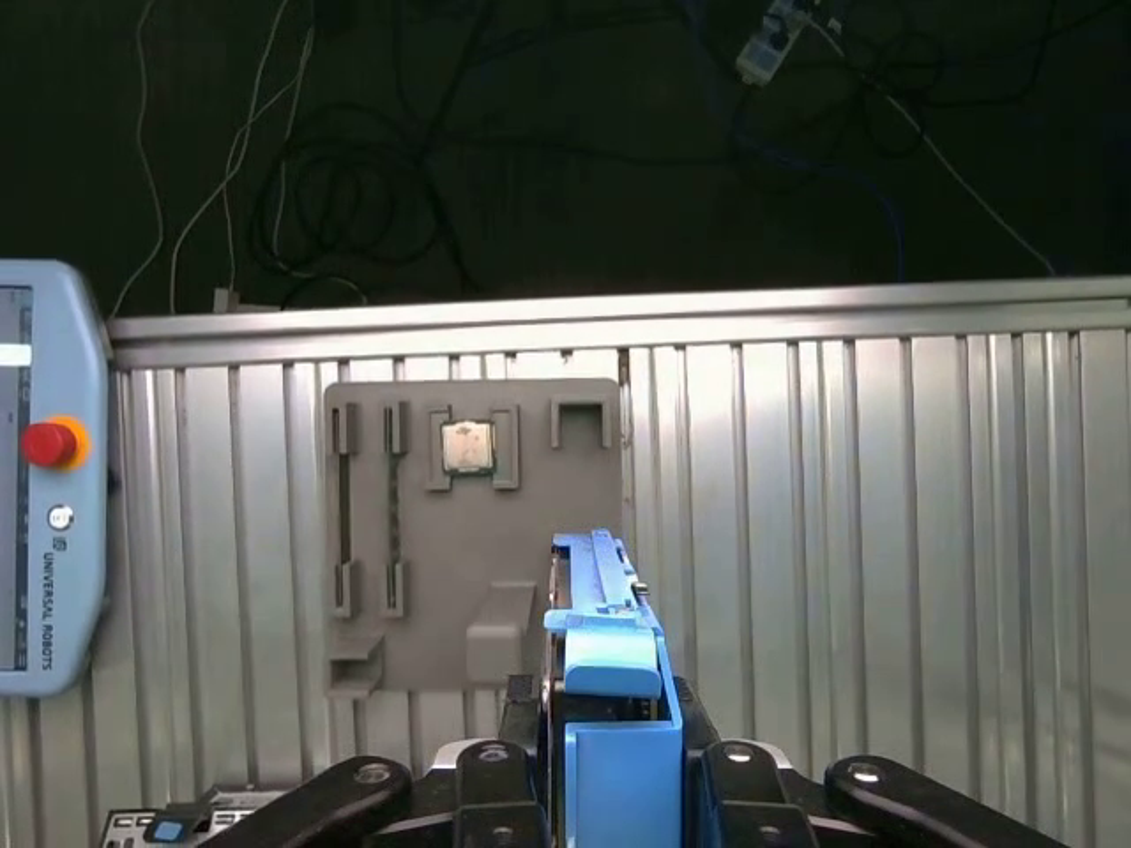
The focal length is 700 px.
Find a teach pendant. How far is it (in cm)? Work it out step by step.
Position in the image: (60, 583)
Endpoints: (54, 262), (54, 693)
Apparent size = 693 - 262 = 431 px
Actual size ≈ 28.9 cm
Distance from the camera = focal length × actual size / apparent size = 700 × 28.9 / 431 = 46.9 cm
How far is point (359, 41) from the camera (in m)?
1.302
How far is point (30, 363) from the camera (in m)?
0.460
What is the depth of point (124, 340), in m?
0.498
